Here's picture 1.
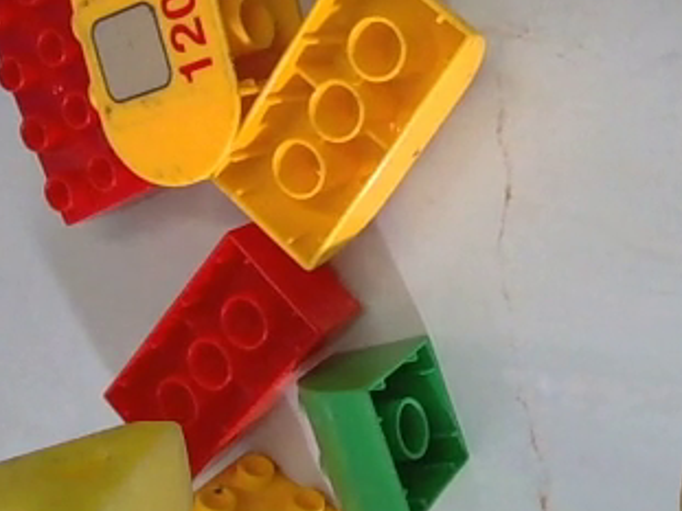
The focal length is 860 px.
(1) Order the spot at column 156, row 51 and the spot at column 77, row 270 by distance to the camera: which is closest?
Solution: the spot at column 156, row 51
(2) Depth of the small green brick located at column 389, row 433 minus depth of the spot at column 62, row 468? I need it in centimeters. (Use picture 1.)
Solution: ~10.3 centimeters
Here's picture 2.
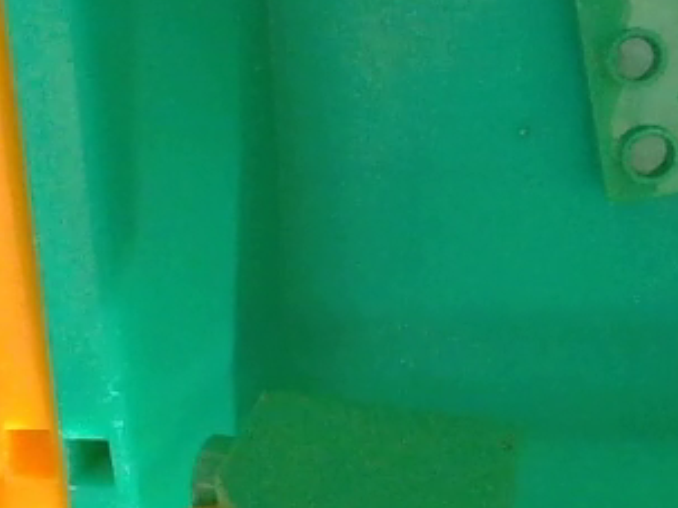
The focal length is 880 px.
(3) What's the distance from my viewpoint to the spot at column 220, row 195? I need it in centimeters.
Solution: ~14.6 centimeters
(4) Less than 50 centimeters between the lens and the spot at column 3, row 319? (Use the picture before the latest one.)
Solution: yep
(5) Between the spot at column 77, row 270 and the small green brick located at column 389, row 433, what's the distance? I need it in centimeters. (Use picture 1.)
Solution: ~11.4 centimeters
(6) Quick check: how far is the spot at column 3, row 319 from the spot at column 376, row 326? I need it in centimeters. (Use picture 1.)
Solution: ~13.0 centimeters
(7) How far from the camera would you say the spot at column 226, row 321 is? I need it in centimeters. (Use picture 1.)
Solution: ~20.6 centimeters
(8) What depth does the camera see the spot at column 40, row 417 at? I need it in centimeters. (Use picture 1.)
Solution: ~28.0 centimeters
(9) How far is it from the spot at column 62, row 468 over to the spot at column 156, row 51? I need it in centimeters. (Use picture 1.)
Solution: ~11.6 centimeters
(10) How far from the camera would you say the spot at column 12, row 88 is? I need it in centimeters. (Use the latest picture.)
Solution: ~10.8 centimeters
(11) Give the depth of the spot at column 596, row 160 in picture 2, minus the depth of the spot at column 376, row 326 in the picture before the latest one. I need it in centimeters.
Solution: -4.3 centimeters
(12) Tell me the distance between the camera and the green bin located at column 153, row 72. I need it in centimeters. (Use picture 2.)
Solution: ~12.1 centimeters
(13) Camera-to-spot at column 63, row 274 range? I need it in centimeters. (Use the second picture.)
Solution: ~10.9 centimeters
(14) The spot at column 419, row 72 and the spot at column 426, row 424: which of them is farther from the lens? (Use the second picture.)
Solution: the spot at column 419, row 72
